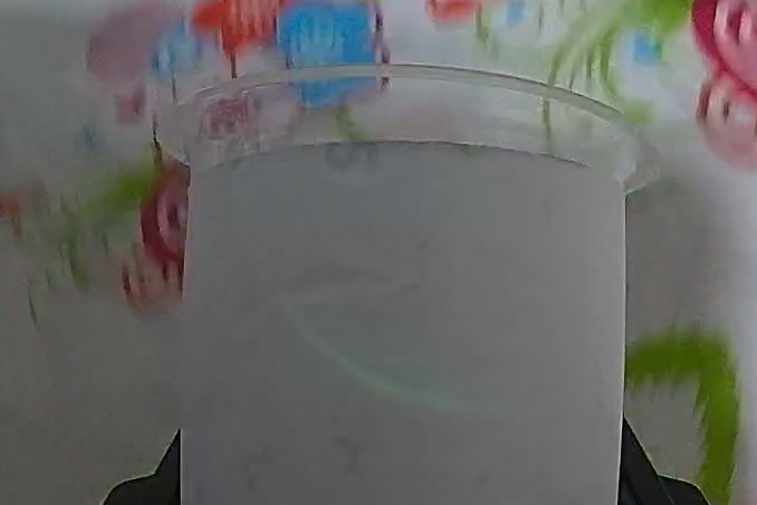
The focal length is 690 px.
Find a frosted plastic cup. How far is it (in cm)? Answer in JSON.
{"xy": [405, 375], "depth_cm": 7.3}
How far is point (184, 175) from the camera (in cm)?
18.2
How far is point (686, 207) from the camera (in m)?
0.178
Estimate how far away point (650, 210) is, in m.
0.178
